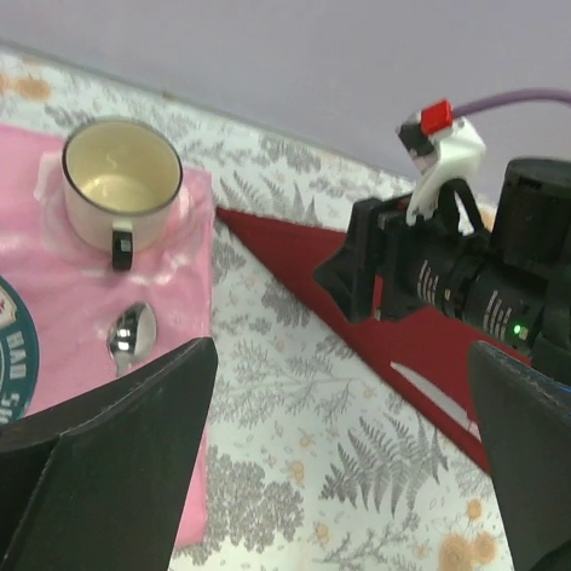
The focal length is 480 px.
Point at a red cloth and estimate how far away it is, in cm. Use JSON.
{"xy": [430, 344], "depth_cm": 56.4}
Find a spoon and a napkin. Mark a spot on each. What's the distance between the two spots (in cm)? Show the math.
Spoon: pixel (133, 332), depth ≈ 39.7 cm
Napkin: pixel (21, 235), depth ≈ 39.4 cm
Difference across the image ≈ 12.5 cm
Depth difference = 39.7 - 39.4 = 0.3 cm
Total distance = sqrt(difference across the image^2 + depth difference^2) = sqrt(12.5^2 + 0.3^2) = 12.5 cm
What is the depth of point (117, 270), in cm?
37.6
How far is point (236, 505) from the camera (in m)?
0.403
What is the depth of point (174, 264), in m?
0.433
